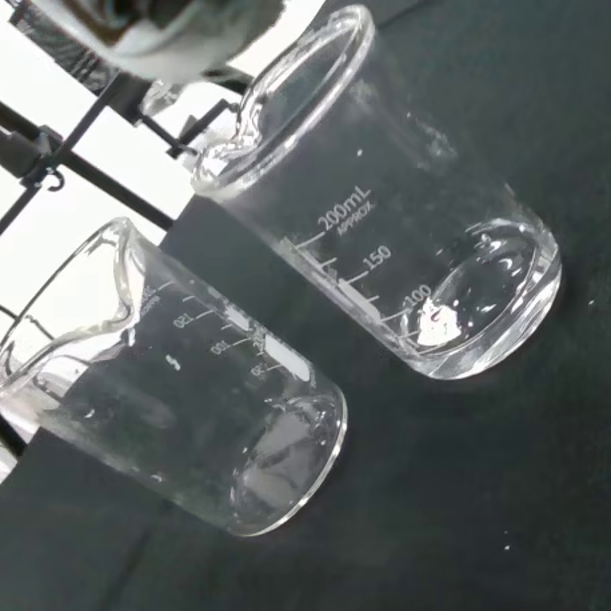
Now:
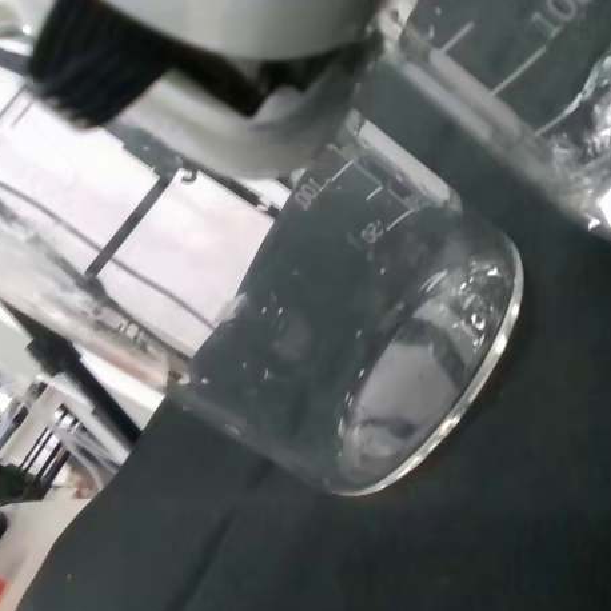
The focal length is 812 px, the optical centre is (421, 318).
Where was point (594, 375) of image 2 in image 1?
[376, 490]
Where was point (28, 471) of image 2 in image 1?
out of view
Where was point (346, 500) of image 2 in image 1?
[238, 538]
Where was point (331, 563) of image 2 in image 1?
[230, 574]
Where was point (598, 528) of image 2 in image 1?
[369, 571]
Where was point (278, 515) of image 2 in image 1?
[187, 538]
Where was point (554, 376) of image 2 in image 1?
[358, 485]
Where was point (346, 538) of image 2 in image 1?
[239, 560]
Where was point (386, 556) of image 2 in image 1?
[264, 574]
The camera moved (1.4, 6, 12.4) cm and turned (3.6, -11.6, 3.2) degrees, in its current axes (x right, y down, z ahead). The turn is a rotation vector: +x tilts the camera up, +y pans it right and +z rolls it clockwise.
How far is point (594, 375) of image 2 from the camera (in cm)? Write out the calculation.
In image 1: (376, 490)
Lens distortion: small
Without the rotation = (376, 490) rotated by (-3.6, 11.6, -3.2) degrees = (553, 544)
Disparity in y = 544 - 375 = 169 px
Pixels from centre = 544 - 318 = 226 px
Depth = (focal length · move down - pixels from centre · move ahead) / disparity = (812 · 6 - 226 · 12.4) / 169 = (4872 - 2802.4) / 169 = 2069.6 / 169 = 12.2 cm
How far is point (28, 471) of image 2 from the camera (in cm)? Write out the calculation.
In image 1: out of view, so can't triangulate
Depth ≈ 201.5 cm
